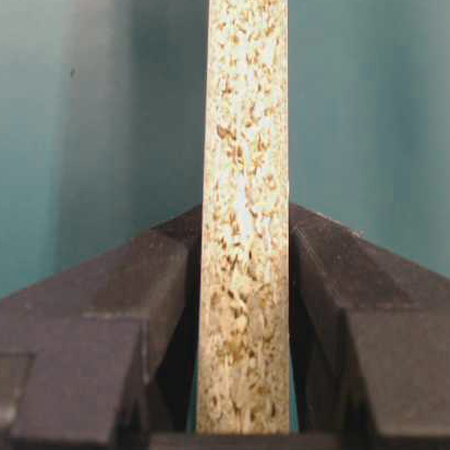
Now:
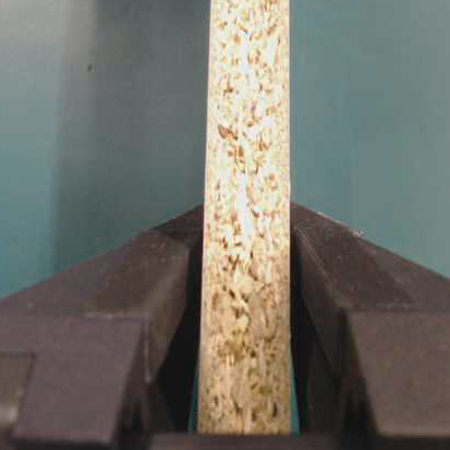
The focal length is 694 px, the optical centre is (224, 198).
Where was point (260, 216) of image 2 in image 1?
[259, 216]
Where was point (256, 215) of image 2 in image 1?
[254, 215]
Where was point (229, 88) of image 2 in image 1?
[227, 89]
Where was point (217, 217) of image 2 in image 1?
[215, 217]
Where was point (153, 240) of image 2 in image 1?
[151, 240]
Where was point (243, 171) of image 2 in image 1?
[241, 171]
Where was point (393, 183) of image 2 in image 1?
[392, 184]
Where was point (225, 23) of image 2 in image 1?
[223, 24]
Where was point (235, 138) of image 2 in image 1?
[234, 139]
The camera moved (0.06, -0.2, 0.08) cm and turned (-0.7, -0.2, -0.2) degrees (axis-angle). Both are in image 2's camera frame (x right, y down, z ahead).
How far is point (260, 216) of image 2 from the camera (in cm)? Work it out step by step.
In image 1: (259, 216)
Lens distortion: small
Corrected for the turn = (259, 216) rotated by (0.7, 0.2, 0.2) degrees = (261, 208)
Disparity in y = 208 - 216 = -8 px, too small to triangulate
Estimated depth ~ 14.9 cm
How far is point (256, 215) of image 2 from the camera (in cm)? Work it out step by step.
In image 1: (254, 215)
Lens distortion: small
Corrected for the turn = (254, 215) rotated by (0.7, 0.2, 0.2) degrees = (256, 207)
Disparity in y = 207 - 215 = -8 px, too small to triangulate
Estimated depth ~ 14.9 cm
